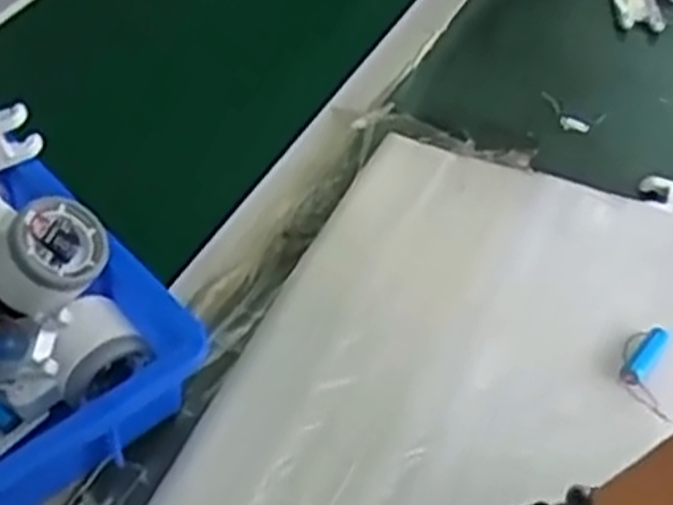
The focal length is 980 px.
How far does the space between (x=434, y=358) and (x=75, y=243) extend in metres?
0.247

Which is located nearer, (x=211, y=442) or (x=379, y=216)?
(x=211, y=442)

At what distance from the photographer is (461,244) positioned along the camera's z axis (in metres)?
0.718

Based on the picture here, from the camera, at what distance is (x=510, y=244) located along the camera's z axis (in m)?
0.723

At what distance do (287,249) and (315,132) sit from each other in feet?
0.428

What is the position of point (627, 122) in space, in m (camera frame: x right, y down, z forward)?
(0.250, -0.111, 0.843)

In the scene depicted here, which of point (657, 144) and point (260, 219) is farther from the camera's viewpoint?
point (657, 144)

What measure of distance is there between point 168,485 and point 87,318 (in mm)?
108

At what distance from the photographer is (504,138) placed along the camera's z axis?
82.3 cm

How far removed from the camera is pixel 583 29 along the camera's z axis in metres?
0.913

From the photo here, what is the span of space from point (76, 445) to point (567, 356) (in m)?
0.320

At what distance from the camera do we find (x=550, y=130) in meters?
0.825

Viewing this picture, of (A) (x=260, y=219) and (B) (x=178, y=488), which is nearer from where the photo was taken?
(B) (x=178, y=488)

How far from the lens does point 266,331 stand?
2.133ft

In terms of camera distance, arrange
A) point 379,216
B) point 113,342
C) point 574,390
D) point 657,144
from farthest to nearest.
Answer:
point 657,144 > point 379,216 > point 574,390 > point 113,342

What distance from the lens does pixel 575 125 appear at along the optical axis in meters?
0.828

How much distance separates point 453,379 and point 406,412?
42mm

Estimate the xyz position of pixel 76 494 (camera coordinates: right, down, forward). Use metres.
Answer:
(-0.151, 0.141, 0.571)

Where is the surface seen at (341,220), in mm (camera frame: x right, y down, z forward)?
(3, -23, 720)

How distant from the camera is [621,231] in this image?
0.733 meters

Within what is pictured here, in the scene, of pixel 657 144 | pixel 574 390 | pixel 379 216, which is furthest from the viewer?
pixel 657 144

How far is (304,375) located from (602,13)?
0.497m

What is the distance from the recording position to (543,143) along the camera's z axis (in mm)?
802
